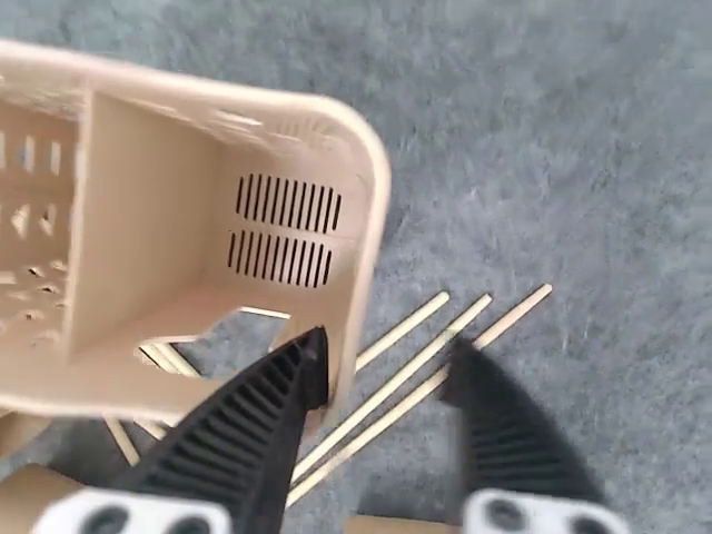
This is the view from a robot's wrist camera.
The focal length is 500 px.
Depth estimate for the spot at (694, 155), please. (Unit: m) Approx. 0.246m
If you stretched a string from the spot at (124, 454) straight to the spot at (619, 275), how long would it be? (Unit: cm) Approx. 28.6cm
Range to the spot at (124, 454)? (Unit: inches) Approx. 11.4in
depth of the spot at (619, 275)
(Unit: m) Approx. 0.255m
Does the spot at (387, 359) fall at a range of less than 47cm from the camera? Yes
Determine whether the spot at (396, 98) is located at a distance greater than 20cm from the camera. Yes
